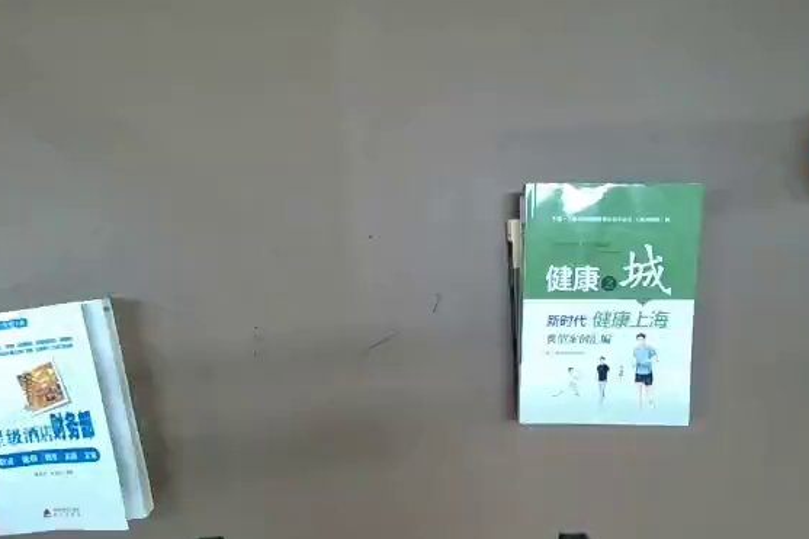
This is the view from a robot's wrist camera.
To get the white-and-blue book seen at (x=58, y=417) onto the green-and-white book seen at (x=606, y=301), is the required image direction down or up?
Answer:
up
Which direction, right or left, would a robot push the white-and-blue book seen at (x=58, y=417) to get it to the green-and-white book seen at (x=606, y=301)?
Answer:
right
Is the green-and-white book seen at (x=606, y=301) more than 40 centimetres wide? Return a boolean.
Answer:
False
